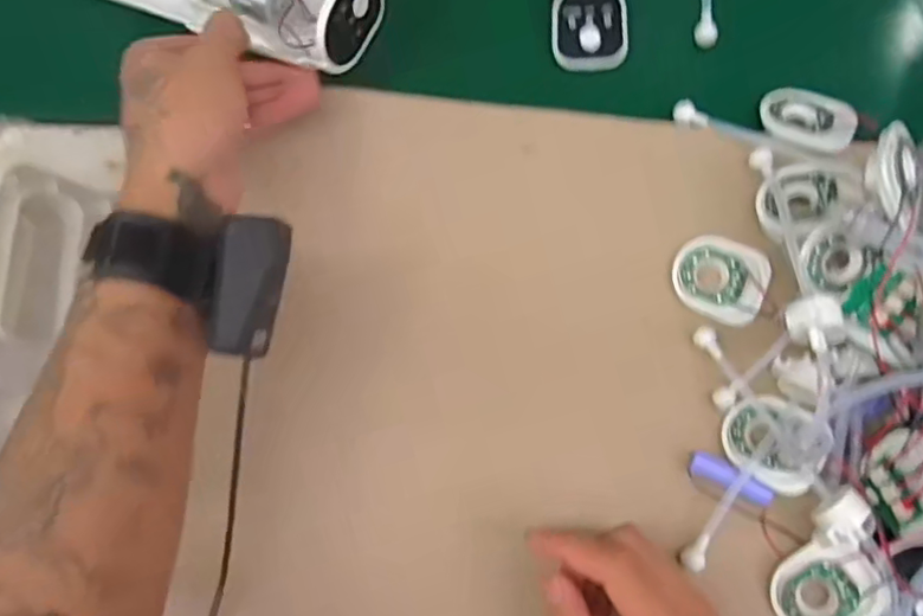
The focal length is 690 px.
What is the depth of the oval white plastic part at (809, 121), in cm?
44.6
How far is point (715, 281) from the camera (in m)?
0.430
